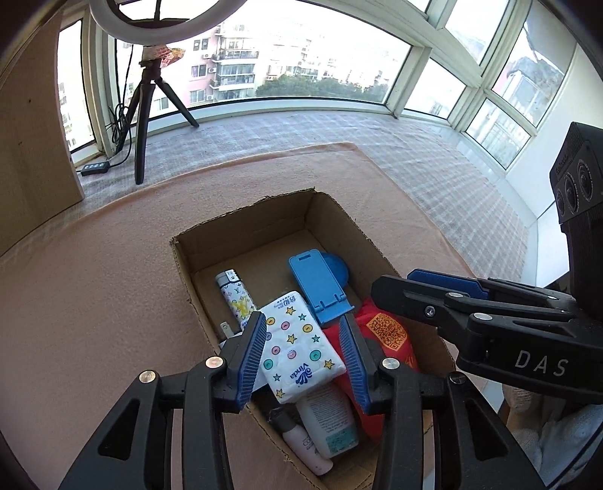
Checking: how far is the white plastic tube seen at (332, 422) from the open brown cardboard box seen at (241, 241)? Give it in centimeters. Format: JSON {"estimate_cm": 19.3}
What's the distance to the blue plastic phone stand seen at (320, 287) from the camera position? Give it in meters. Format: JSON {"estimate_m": 0.226}
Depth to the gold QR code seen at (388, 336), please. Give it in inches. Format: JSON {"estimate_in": 7.0}
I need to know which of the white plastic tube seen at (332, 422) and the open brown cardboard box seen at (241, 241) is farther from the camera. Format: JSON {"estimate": "open brown cardboard box"}
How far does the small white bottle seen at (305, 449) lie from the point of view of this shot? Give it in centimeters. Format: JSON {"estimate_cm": 14.0}
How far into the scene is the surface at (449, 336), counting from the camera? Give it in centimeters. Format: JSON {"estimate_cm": 7.2}
